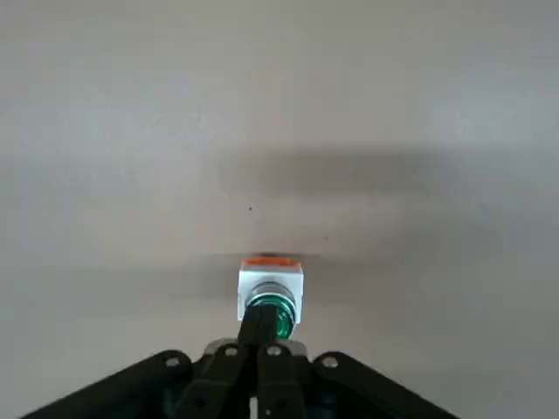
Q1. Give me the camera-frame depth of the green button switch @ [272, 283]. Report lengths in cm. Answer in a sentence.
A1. The camera sees the green button switch @ [272, 283] at a depth of 18.9 cm.

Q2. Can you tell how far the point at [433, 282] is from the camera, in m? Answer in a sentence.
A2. The camera is separated from the point at [433, 282] by 0.239 m.

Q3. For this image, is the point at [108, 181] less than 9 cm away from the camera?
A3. No

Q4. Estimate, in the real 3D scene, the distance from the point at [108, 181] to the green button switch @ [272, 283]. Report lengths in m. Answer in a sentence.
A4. Going straight from the point at [108, 181] to the green button switch @ [272, 283] covers 0.127 m.

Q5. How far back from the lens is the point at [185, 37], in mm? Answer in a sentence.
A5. The distance from the camera to the point at [185, 37] is 206 mm.

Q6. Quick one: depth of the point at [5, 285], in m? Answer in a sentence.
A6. In camera coordinates, the point at [5, 285] has a depth of 0.231 m.

